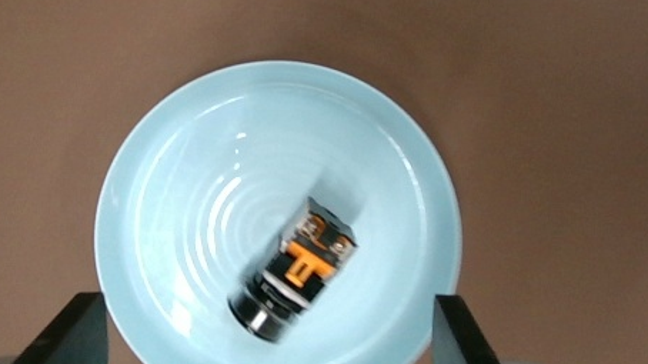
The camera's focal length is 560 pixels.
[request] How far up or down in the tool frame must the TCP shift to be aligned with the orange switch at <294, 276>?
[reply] 2.3 cm down.
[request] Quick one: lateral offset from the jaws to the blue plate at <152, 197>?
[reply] 7.0 cm left.
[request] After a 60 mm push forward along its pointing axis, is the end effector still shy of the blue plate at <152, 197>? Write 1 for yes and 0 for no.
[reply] 1
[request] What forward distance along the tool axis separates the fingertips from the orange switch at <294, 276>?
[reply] About 9.7 cm.
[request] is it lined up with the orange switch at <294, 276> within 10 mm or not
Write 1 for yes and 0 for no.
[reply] 0
